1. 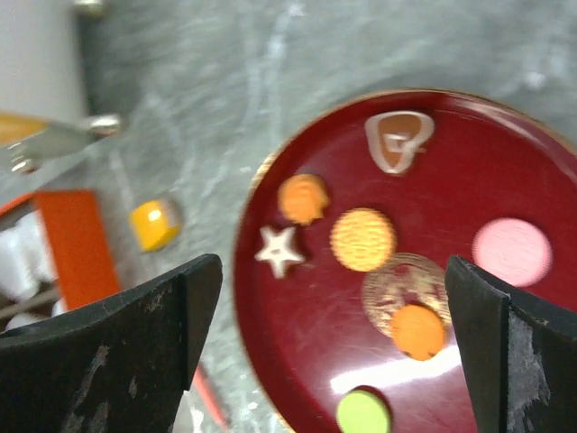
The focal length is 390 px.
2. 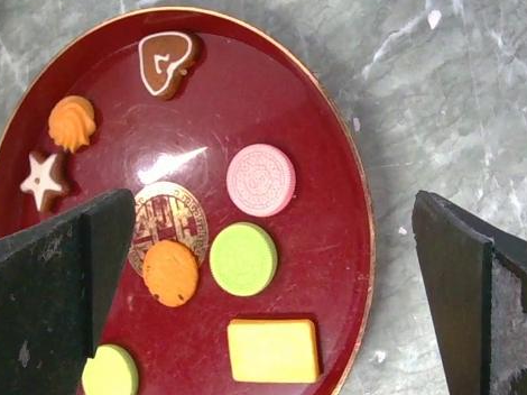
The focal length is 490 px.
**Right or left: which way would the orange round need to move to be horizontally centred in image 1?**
left

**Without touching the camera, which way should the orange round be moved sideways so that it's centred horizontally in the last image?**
right

